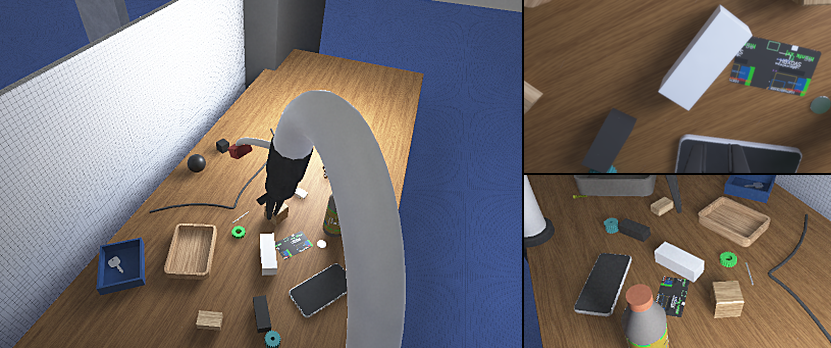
**Quick sanity check: the phone located at (760, 158) more than 0.5 metres out from the camera?
(1) Yes
(2) No**
2

**What's the straight distance from the block located at (705, 58) over to the phone located at (760, 158)?
(1) 0.033 metres
(2) 0.070 metres
(3) 0.153 metres
(4) 0.015 metres**
3

**Roughly how far is the card located at (775, 66) from the coin located at (820, 104) in the actual scene?
(1) 0.038 metres
(2) 0.072 metres
(3) 0.021 metres**
2

